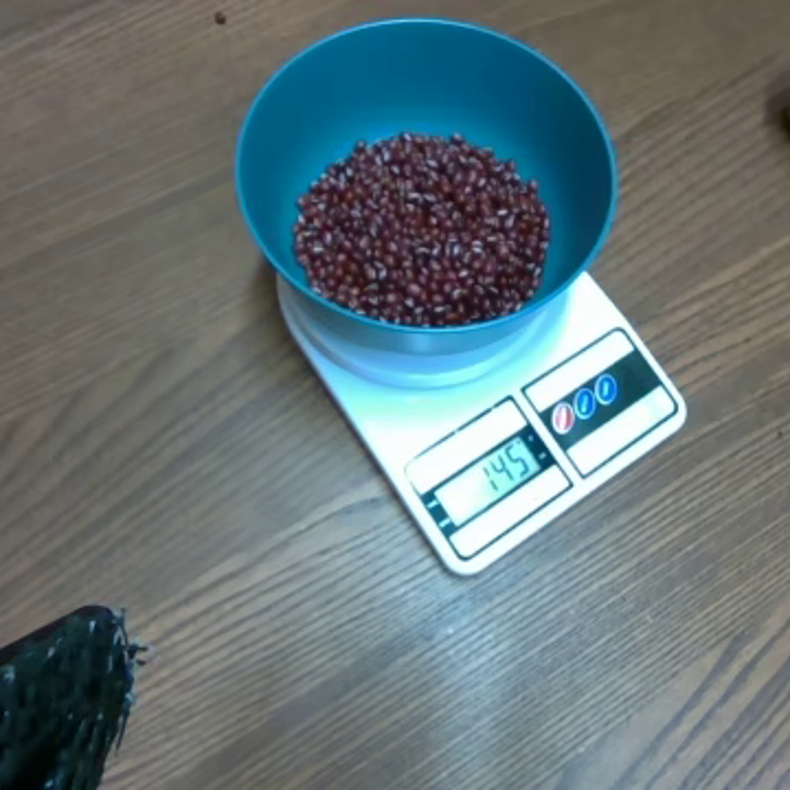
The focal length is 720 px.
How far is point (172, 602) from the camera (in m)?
0.33
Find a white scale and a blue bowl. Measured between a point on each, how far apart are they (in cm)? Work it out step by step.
White scale: at (505, 426), depth ≈ 35.7 cm
Blue bowl: at (402, 75), depth ≈ 35.7 cm
Difference across the image ≈ 18.4 cm
Depth difference = 35.7 - 35.7 = 0.0 cm
Straight-line distance = √(difference across the image² + depth difference²) = √(18.4² + 0.0²) = 18.4 cm
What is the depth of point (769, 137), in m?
0.47
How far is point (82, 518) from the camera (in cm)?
34.1
